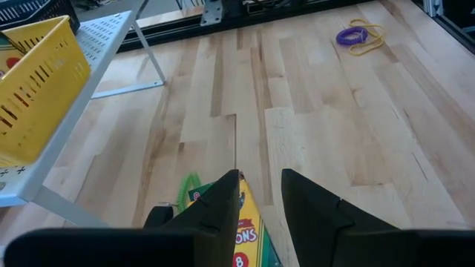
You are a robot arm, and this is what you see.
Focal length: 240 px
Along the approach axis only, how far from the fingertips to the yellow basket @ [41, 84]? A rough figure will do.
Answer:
about 0.11 m
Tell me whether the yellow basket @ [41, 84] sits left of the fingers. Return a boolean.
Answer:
true
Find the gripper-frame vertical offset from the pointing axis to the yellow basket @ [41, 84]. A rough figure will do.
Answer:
up by 0.03 m
